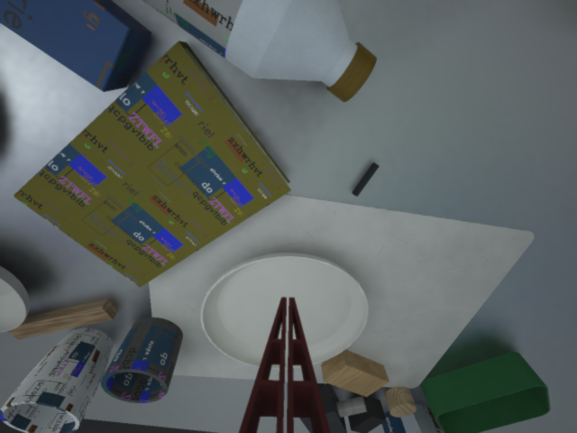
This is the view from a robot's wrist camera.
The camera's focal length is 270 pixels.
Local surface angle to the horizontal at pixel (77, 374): 87°
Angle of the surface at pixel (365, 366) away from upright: 1°
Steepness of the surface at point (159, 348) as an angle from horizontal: 88°
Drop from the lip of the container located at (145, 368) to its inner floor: 2 inches
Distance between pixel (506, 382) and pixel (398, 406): 6 inches
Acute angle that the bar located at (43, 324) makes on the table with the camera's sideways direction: 14°
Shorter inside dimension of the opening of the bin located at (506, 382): 4 inches
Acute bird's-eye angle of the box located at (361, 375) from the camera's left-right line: 35°
